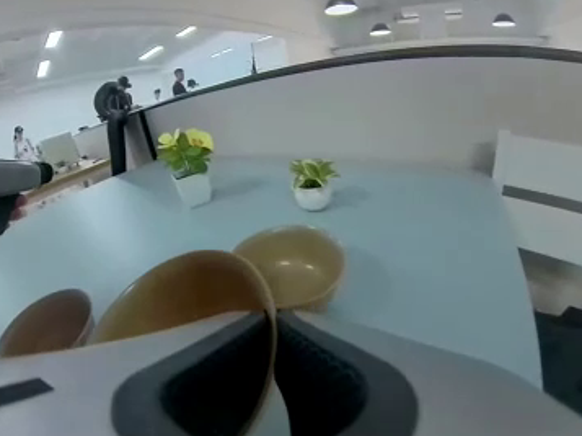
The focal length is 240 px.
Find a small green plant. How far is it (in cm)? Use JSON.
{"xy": [310, 172], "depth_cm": 37.7}
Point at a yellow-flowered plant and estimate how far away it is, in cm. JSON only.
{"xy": [186, 149], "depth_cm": 43.9}
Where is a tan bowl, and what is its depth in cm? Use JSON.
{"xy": [299, 263], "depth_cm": 26.4}
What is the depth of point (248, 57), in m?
4.856
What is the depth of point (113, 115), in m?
0.912
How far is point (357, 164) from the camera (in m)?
0.588
